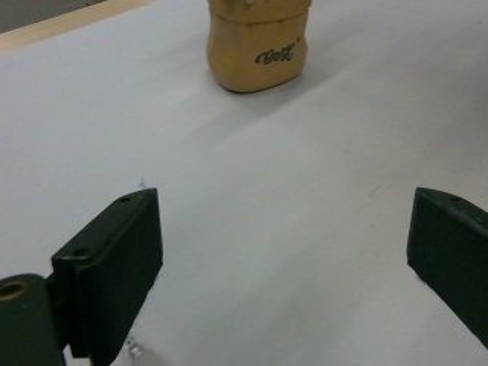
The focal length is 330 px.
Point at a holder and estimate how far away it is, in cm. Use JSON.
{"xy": [258, 44], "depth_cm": 23.8}
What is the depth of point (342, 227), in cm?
19.3
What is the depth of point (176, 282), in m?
0.172
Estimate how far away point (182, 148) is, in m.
0.235
